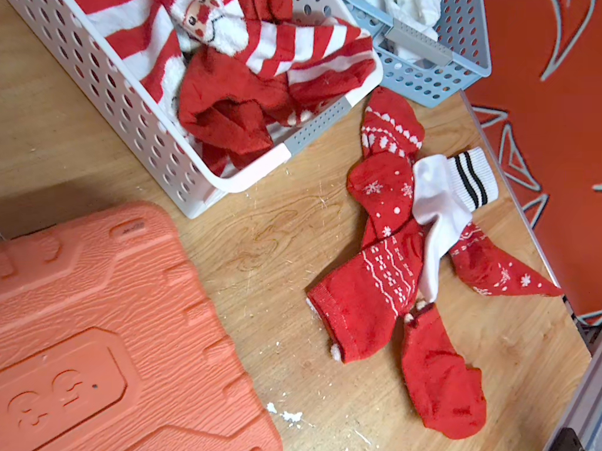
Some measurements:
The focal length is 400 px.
At its longest, the red patterned sock @ (443,382) measures roughly 13.8 cm.
Relative to the camera, the red patterned sock @ (443,382) sits at a depth of 40.5 cm.
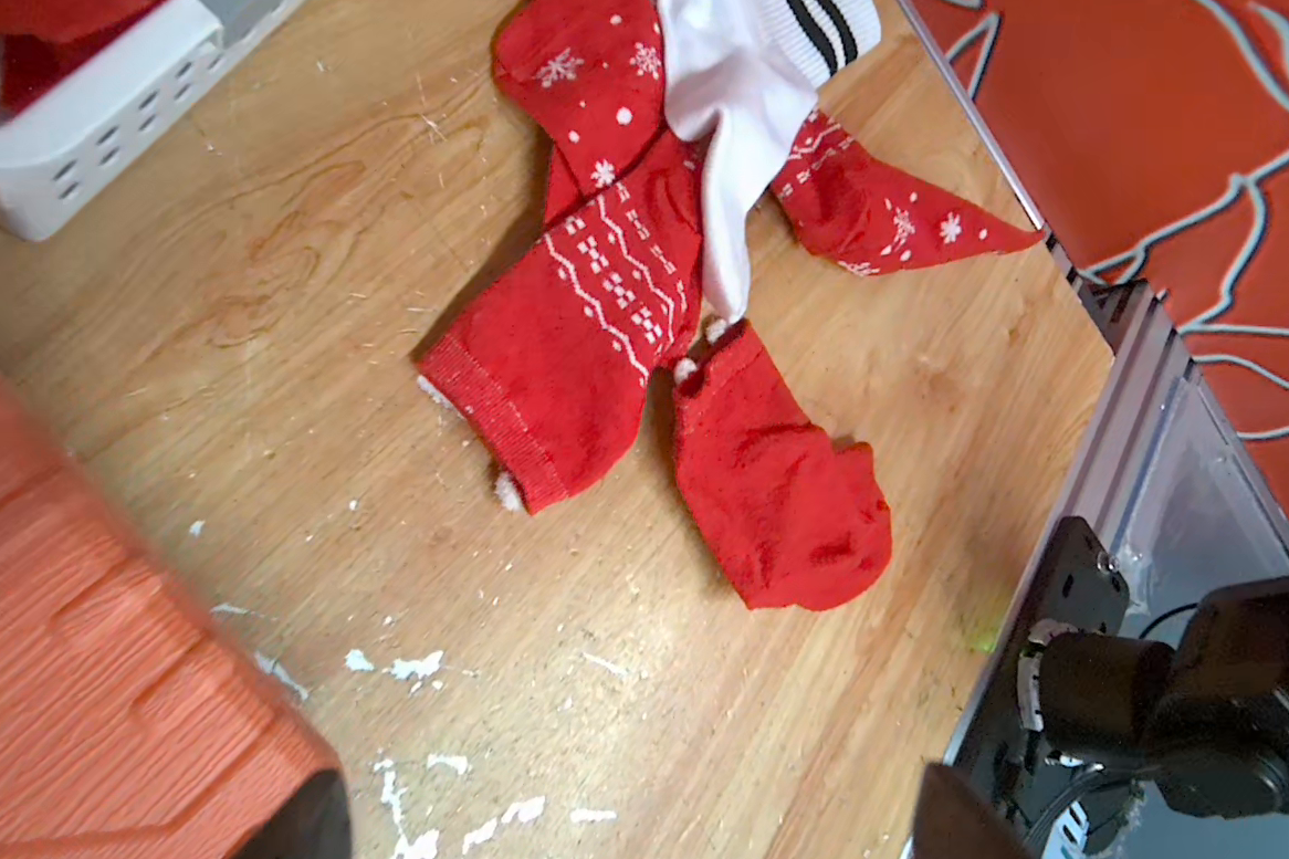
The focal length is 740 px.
Relative to the camera, the red patterned sock @ (788,506) sits at a depth of 33.6 cm.
